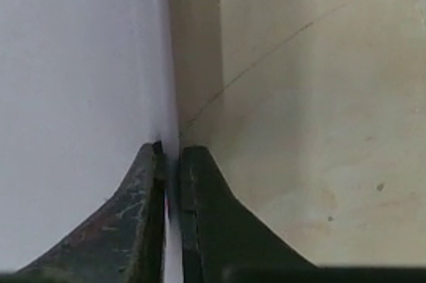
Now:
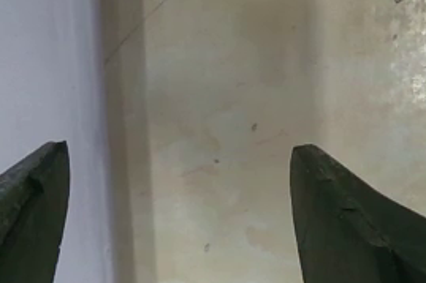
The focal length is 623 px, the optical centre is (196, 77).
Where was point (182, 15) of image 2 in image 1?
[313, 54]
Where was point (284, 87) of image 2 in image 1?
[423, 147]
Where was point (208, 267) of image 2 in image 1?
out of view
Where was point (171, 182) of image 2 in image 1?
hidden
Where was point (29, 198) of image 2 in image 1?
on the gripper
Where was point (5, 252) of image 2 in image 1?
on the gripper
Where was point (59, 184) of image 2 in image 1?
on the gripper
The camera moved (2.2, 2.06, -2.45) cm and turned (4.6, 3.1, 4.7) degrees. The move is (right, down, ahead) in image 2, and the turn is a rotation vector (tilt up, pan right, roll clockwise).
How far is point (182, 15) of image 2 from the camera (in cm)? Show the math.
Same point in image 1: (313, 54)
Lens distortion: small
With the camera's turn undone = (313, 54) rotated by (-4.6, -3.1, -4.7) degrees = (278, 96)
Parallax in x = 278 - 182 = 96 px
Pixels from centre = 278 - 196 = 82 px
Depth = (focal length * move right - pixels from centre * move ahead) / parallax = (623 * 2.2 - 82 * (-2.45)) / 96 = (1370.6 - (-200.9)) / 96 = 1571.5 / 96 = 16.4 cm
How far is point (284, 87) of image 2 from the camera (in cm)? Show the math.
Same point in image 1: (423, 147)
Lens distortion: small
With the camera's turn undone = (423, 147) rotated by (-4.6, -3.1, -4.7) degrees = (395, 179)
Parallax in x = 395 - 284 = 111 px
Pixels from centre = 395 - 196 = 199 px
Depth = (focal length * move right - pixels from centre * move ahead) / parallax = (623 * 2.2 - 199 * (-2.45)) / 111 = (1370.6 - (-487.55)) / 111 = 1858.15 / 111 = 16.7 cm
